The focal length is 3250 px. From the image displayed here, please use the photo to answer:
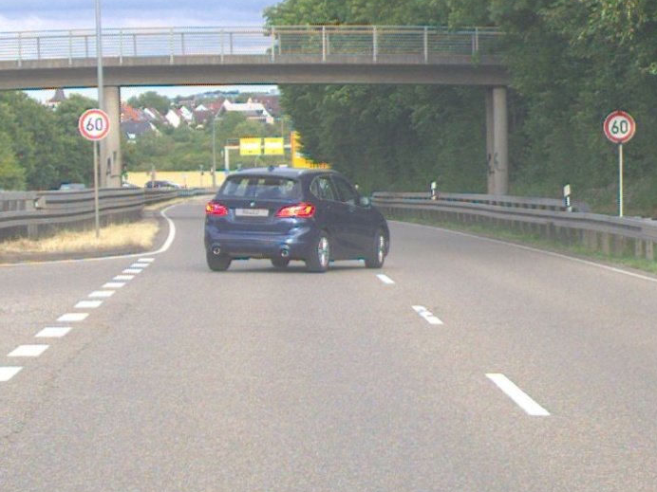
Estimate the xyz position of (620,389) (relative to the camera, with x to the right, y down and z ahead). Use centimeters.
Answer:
(200, 98, 2236)

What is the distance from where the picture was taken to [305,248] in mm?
47362

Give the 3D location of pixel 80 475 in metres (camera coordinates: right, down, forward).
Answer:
(-1.23, 1.12, 16.04)

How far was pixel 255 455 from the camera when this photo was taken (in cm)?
1704

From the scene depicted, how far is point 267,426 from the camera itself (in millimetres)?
19071

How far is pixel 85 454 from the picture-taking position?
17.2m

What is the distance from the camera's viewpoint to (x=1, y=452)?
1731 centimetres

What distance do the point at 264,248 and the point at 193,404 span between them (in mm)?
26761

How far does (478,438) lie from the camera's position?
18.2m

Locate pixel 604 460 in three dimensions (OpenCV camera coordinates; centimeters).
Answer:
(142, 110, 1680)

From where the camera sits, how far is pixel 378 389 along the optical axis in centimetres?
2205

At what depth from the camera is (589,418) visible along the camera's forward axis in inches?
775

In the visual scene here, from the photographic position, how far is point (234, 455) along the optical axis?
17.0 metres
